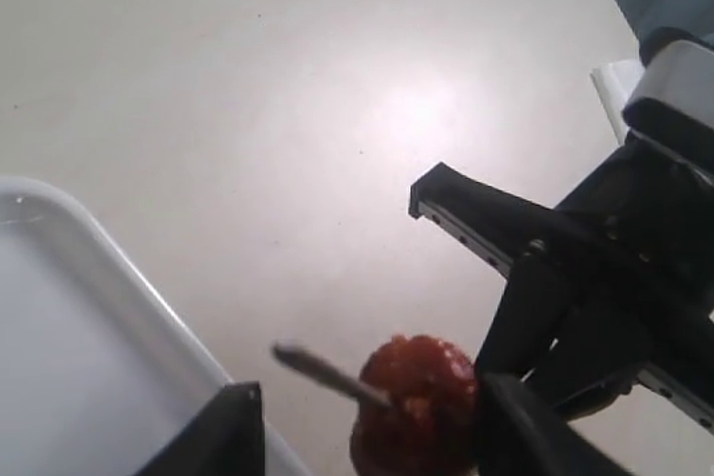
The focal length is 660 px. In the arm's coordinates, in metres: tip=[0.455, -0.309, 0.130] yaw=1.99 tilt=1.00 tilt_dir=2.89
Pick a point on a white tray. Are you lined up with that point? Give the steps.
White tray: at (71, 375)
Spot straight below the gripper: (53, 463)
Gap right in the image ≈ 0.002 m
Gap up in the image ≈ 0.030 m
Image right, in the arm's axes = (cos(yaw), sin(yaw)) = (cos(1.99), sin(1.99)) = (-0.407, 0.913)
Image up, in the arm's axes = (-sin(yaw), cos(yaw)) = (-0.913, -0.407)
Move = gap right × image right + gap up × image up = 0.002 × (-0.407, 0.913) + 0.030 × (-0.913, -0.407) = (-0.028, -0.010) m
Target = tip + move = (0.455, -0.309) + (-0.028, -0.010) = (0.427, -0.319) m
Length of the move = √((-0.028)² + (-0.010)²) = 0.030 m
Lined up (within 0.02 m)? 0.030 ≥ 0.02, so no
